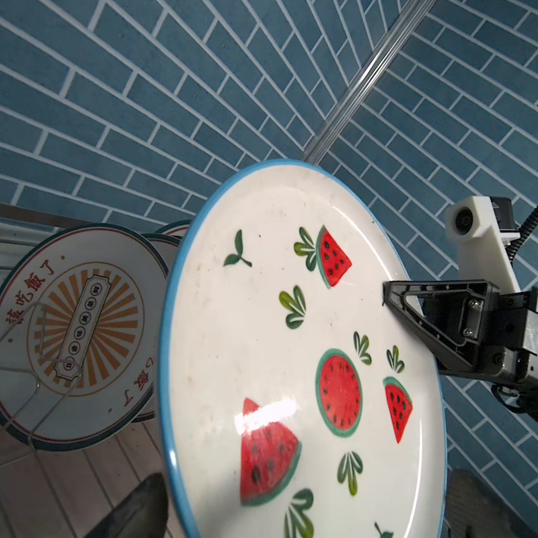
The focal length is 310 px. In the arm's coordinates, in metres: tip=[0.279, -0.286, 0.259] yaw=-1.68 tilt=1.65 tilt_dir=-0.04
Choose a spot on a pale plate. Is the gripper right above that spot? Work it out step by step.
Pale plate: pixel (94, 272)
Spot straight below the gripper: (265, 521)
Error right in the image ≈ -0.150 m
Error up in the image ≈ 0.215 m
Image right, in the arm's axes = (cos(yaw), sin(yaw)) = (cos(-1.68), sin(-1.68)) = (-0.109, -0.994)
Image up, in the arm's axes = (-sin(yaw), cos(yaw)) = (0.994, -0.109)
Move = error right × image right + error up × image up = -0.150 × (-0.109, -0.994) + 0.215 × (0.994, -0.109) = (0.230, 0.126) m
Goal = tip + move = (0.279, -0.286) + (0.230, 0.126) = (0.509, -0.160) m
Distance to move = √(0.230² + 0.126²) = 0.262 m
Lined up (within 0.02 m)? 0.262 ≥ 0.02, so no
